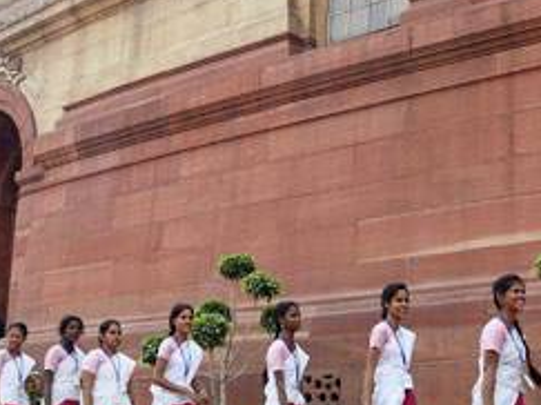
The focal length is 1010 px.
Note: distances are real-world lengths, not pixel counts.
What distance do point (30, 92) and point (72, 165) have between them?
2385 mm

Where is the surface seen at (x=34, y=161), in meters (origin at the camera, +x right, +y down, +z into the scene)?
(-3.43, -0.62, 15.04)

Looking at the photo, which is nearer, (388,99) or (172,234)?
(388,99)

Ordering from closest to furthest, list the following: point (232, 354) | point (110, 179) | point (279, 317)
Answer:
1. point (279, 317)
2. point (232, 354)
3. point (110, 179)

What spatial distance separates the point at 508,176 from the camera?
9650 millimetres

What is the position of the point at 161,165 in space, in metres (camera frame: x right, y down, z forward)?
(-1.39, -0.48, 13.09)

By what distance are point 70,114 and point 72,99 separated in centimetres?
26

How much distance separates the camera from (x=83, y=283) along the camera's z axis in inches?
539

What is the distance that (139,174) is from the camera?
13.4 meters

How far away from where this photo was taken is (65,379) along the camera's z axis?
32.5 feet

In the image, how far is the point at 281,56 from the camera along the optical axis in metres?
12.2

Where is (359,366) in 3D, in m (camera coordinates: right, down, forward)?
(0.88, 1.60, 9.98)

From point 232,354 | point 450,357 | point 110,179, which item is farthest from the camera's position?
point 110,179

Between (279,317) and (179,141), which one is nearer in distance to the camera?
(279,317)

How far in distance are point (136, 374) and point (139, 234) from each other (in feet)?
6.06

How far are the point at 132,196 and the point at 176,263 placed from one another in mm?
1368

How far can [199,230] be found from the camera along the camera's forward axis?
12386 mm

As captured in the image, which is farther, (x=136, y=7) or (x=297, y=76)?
(x=136, y=7)

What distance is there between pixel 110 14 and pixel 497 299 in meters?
9.72

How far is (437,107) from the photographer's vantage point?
407 inches

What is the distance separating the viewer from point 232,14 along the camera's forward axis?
13.1 meters

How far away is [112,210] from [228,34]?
280 centimetres

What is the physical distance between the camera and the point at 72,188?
14331 mm
